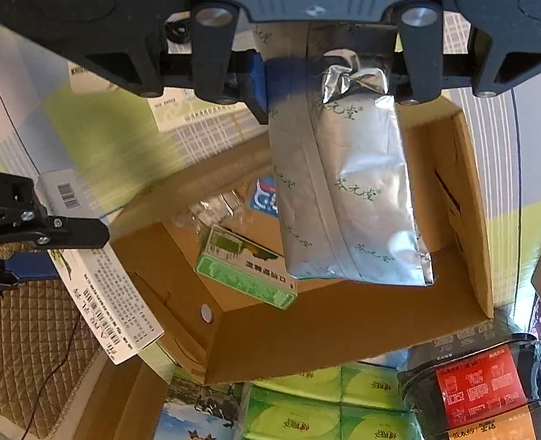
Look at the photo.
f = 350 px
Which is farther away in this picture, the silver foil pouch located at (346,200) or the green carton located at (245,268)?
the green carton
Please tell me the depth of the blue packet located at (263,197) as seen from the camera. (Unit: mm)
354 mm
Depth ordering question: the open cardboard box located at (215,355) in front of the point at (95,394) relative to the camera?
yes
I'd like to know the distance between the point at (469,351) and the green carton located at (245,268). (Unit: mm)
305 mm
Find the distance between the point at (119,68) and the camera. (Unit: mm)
82 mm
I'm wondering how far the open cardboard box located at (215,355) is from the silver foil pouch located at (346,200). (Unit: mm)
363 mm
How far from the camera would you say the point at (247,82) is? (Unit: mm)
102 mm
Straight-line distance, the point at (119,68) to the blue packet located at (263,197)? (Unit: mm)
275 mm
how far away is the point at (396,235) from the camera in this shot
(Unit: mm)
119 mm
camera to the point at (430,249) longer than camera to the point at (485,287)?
yes
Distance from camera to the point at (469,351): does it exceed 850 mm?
no
